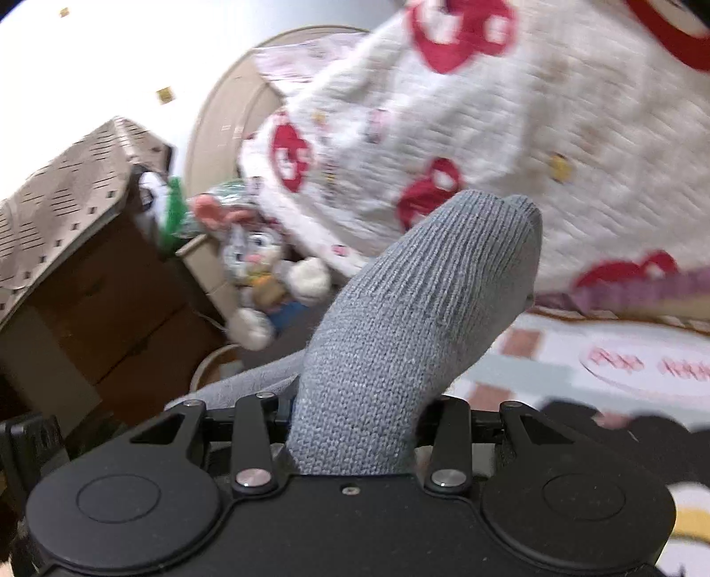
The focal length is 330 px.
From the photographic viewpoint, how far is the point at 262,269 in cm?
87.1

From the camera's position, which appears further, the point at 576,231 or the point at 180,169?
the point at 180,169

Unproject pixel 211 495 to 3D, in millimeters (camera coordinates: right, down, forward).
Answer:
(-25, 34, 49)

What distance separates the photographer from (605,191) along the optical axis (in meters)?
0.32

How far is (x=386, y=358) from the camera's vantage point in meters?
0.09

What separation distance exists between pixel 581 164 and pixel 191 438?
0.47 meters

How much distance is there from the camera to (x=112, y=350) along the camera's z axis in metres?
0.62

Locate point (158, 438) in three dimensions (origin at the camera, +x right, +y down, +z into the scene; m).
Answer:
(-0.050, 0.034, 0.071)

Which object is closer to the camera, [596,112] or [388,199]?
[596,112]

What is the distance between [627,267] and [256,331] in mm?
801

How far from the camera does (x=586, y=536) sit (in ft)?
0.11

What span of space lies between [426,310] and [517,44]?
43.5cm

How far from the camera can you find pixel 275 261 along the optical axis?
900 millimetres

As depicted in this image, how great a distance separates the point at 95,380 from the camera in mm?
592

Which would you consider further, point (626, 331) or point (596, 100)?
point (626, 331)

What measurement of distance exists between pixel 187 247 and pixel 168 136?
624 millimetres

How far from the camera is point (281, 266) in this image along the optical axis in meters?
0.90

